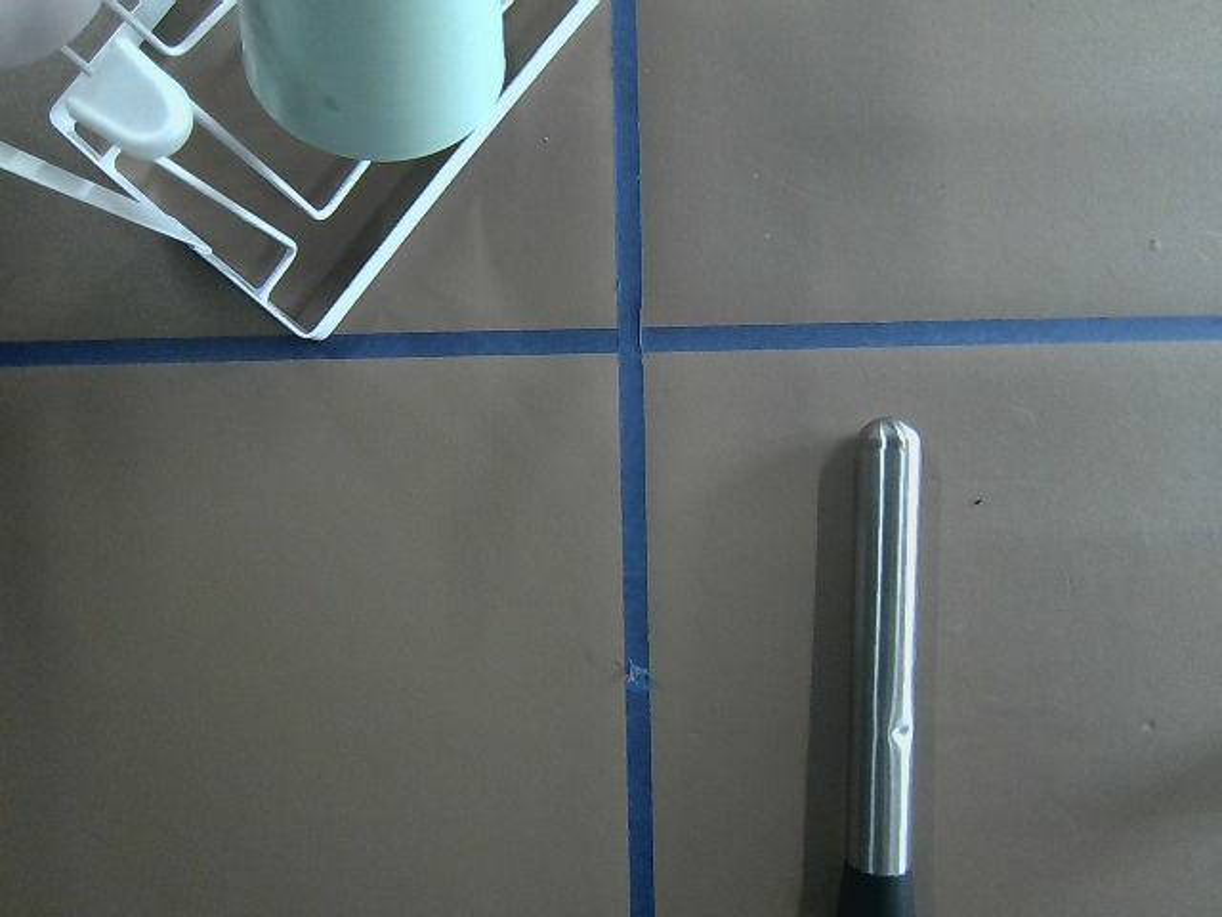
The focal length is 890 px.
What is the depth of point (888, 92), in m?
0.34
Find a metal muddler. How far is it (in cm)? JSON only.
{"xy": [875, 887], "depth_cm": 34.1}
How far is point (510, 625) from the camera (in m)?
0.35
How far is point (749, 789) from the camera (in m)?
0.35
